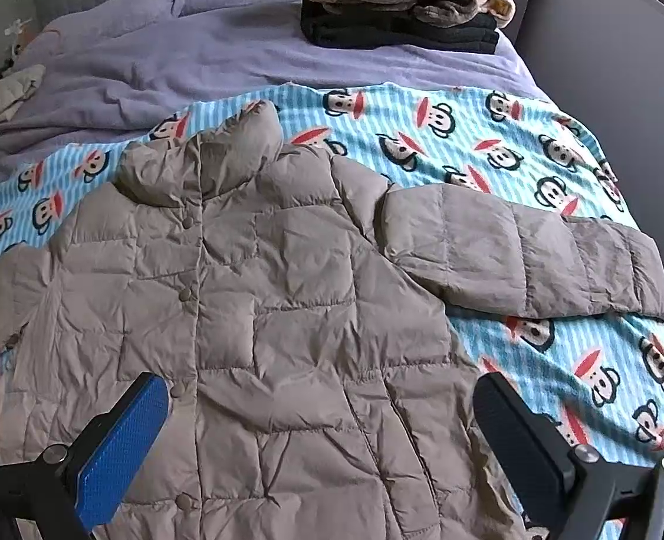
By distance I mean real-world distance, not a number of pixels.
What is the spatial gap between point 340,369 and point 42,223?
0.514m

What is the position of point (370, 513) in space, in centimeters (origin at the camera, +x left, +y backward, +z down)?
(-3.3, -24.4, 19.6)

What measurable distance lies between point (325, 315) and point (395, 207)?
0.488ft

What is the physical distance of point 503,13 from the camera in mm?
659

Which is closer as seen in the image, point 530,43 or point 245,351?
point 245,351

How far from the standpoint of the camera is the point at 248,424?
0.934 ft

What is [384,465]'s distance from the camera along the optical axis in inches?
10.58

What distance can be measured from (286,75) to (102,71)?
0.491 metres

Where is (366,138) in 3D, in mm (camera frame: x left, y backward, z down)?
(-50, -489, -187)

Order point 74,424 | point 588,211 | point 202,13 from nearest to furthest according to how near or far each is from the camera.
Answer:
point 74,424 < point 588,211 < point 202,13

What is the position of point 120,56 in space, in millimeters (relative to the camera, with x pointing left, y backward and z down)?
(522, -672, -537)

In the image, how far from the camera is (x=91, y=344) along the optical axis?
0.321 metres

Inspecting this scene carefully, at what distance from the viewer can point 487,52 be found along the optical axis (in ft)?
2.216

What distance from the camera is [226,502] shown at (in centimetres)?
24.6

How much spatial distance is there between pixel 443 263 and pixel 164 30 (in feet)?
2.990

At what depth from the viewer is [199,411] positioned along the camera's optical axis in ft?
0.949

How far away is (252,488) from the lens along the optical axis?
255 mm

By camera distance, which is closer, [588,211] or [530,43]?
[588,211]

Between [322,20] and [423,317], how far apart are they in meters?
0.651

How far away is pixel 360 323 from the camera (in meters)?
0.337

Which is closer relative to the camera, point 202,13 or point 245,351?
point 245,351

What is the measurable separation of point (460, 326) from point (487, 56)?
0.655 meters

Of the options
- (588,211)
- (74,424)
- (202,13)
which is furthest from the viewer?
(202,13)
